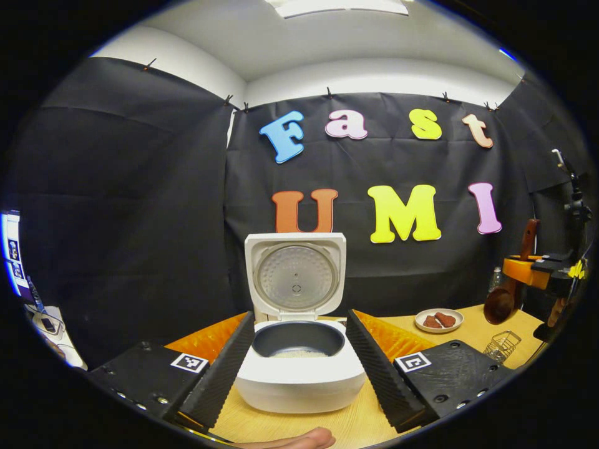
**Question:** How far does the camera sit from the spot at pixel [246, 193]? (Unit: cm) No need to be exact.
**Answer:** 97

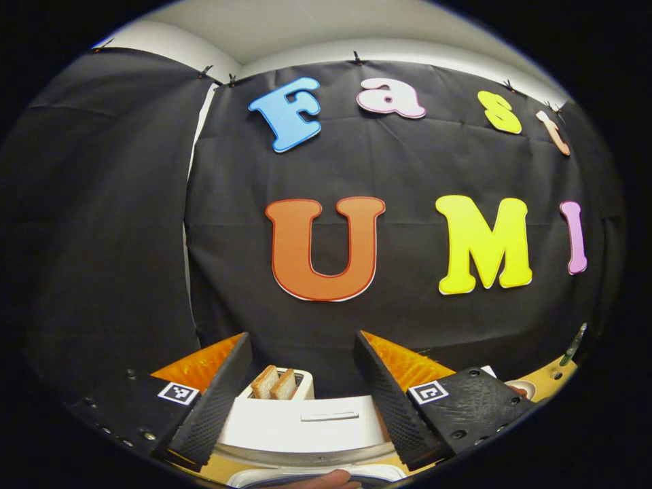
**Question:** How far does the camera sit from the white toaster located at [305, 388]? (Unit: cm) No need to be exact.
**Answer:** 35

